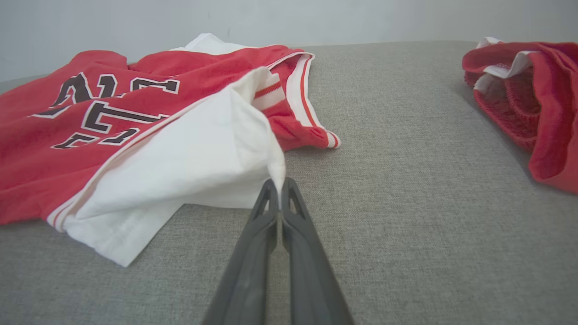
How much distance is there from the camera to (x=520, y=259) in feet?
0.35

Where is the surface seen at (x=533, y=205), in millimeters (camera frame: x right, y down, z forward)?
(146, 25, 126)

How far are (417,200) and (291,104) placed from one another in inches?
4.93

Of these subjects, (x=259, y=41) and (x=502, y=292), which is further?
(x=259, y=41)

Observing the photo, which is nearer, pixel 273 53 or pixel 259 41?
pixel 273 53

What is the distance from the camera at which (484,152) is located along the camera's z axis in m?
0.16

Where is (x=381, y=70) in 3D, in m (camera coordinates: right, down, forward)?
(0.104, -0.104, 0.259)

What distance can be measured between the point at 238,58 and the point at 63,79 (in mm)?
213

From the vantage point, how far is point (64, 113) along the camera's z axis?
0.581 ft

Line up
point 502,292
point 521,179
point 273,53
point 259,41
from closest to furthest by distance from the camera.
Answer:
point 502,292, point 521,179, point 273,53, point 259,41

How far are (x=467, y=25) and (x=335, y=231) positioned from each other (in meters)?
0.60

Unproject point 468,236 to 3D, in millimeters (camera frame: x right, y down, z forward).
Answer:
(97, 40, 116)

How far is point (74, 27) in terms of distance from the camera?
49.5 cm

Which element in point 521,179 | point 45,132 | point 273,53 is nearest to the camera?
point 521,179

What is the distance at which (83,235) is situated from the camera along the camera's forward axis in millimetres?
117

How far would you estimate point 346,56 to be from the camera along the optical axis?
0.989ft

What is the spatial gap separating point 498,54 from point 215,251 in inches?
10.02

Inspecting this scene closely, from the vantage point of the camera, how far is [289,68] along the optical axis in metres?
0.26

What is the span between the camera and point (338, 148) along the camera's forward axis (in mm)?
165

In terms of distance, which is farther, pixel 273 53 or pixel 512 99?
pixel 273 53

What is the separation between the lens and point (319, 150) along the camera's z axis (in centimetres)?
16.4

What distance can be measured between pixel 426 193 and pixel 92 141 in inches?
9.91

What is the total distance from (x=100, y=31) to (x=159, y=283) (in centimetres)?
63.9
